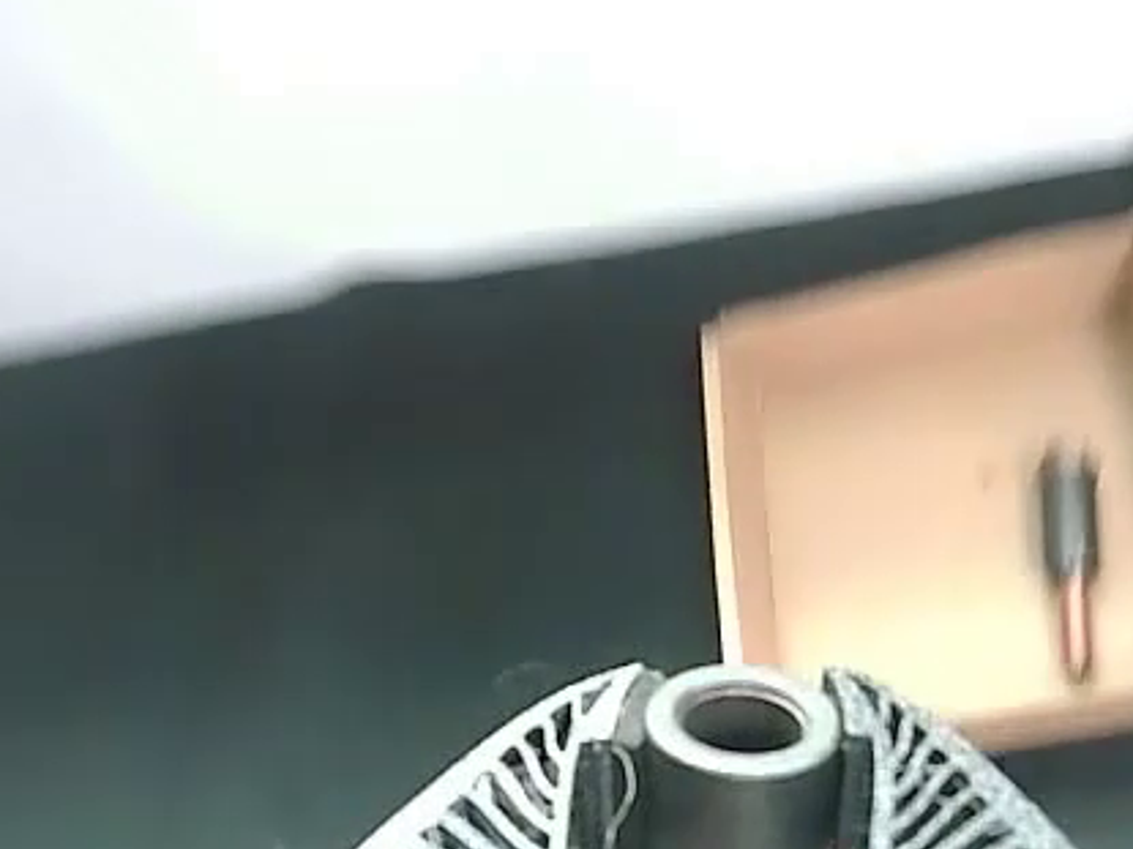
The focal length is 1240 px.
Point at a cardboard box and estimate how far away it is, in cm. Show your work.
Pixel: (883, 410)
Edges: (933, 260), (1024, 746)
Size in the image = √((1024 - 933)² + (746 - 260)²) = 494 px
Actual size ≈ 16.5 cm
Depth = focal length · actual size / size in the image = 1240 · 16.5 / 494 = 41.4 cm
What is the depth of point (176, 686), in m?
0.482
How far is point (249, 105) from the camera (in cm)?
47.0
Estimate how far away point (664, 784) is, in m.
0.119
